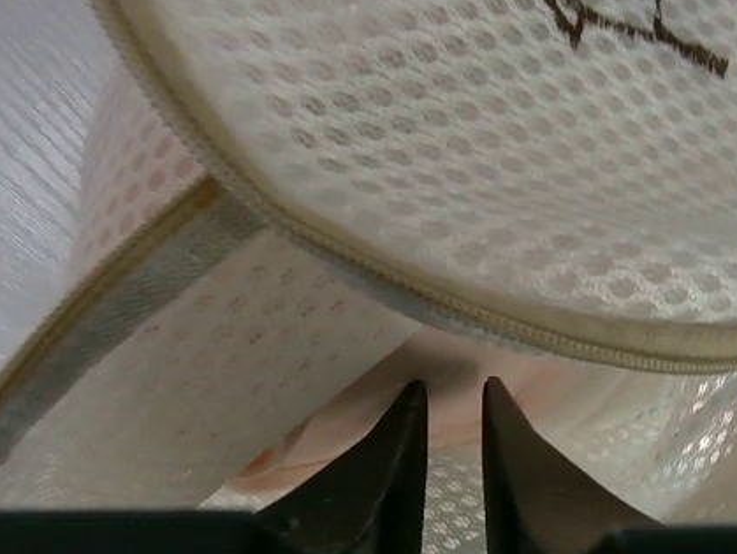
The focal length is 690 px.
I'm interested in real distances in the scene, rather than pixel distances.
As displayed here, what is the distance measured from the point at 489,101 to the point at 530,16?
16 millimetres

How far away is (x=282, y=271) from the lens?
94mm

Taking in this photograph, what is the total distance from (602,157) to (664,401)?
0.070 m

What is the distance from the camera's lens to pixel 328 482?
9.1cm

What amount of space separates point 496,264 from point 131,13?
4.7 cm

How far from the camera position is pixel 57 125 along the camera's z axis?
15.1cm

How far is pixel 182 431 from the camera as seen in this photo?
105mm

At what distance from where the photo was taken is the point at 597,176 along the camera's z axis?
0.092 metres

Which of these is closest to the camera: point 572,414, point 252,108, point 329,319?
point 252,108

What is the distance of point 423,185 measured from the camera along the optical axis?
82mm

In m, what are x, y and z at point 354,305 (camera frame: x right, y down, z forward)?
(-0.002, 0.004, 0.099)

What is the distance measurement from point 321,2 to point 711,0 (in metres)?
0.070

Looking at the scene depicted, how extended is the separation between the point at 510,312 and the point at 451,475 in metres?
0.094

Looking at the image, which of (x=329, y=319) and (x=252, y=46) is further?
(x=329, y=319)

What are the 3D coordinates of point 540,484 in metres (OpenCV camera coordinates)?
(0.022, 0.027, 0.086)

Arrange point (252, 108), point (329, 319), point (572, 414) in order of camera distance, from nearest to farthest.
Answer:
point (252, 108) → point (329, 319) → point (572, 414)

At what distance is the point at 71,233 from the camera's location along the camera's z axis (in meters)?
0.159

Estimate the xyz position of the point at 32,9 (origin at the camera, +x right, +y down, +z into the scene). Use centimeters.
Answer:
(-6.4, -5.1, 14.3)

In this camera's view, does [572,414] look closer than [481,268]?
No

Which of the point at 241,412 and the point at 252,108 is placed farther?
the point at 241,412

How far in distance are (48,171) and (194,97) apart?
0.092 m

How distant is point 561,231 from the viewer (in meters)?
0.084

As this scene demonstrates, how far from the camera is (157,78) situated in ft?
0.249
